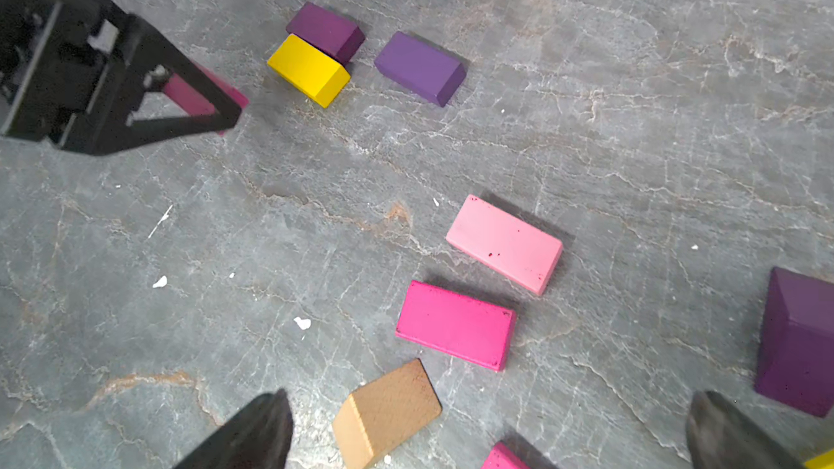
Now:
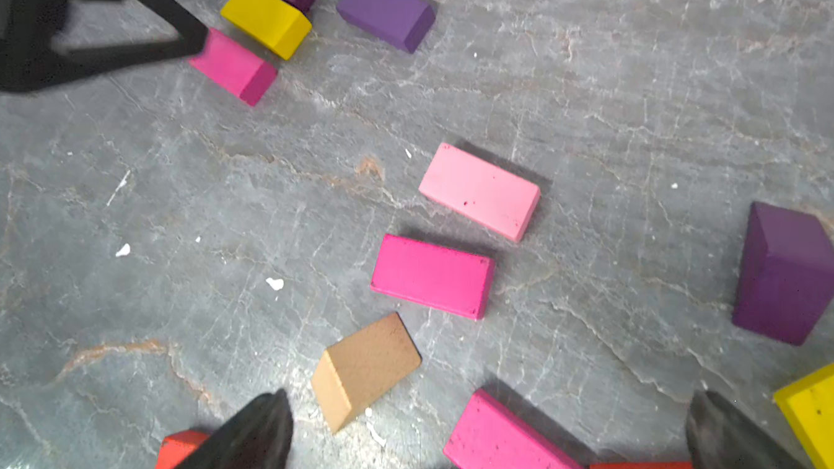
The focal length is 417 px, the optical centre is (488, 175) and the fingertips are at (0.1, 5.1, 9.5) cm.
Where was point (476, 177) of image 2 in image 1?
[502, 229]
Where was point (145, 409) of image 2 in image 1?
[169, 442]
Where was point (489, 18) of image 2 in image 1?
[516, 77]
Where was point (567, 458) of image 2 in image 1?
out of view
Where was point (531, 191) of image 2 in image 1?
[554, 246]
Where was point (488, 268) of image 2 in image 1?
[510, 320]
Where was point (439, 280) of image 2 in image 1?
[462, 329]
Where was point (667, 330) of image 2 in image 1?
[687, 393]
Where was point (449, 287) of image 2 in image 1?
[471, 337]
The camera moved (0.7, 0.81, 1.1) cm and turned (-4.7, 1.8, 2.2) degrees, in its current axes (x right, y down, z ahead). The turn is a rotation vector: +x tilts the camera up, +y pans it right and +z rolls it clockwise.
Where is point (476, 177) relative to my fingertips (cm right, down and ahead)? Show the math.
In image 1: (502, 229)
Lens distortion: small, but non-square pixels can throw off triangulation
Depth: about 22.3 cm
Right of the camera = (x - centre x) * depth / focal length = (476 - 488) * 22.3 / 417 = -0.6 cm
Down from the camera = (y - centre y) * depth / focal length = (177 - 175) * 22.3 / 417 = 0.1 cm
From the fingertips = (right, down, depth) - fingertips = (-0.6, 0.1, 22.3) - (0.1, 5.1, 9.5) = (-0.7, -5.0, 12.8) cm
If I closed now, would that point be between the fingertips? no
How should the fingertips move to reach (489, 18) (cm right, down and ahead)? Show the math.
In image 1: (516, 77)
Lens distortion: small, but non-square pixels can throw off triangulation
Depth: about 26.8 cm
Right of the camera: about 0.0 cm
Down from the camera: about -9.4 cm
From the fingertips = (right, down, depth) - fingertips = (0.0, -9.4, 26.8) - (0.1, 5.1, 9.5) = (-0.1, -14.5, 17.3) cm
If I closed now, would that point be between the fingertips? no
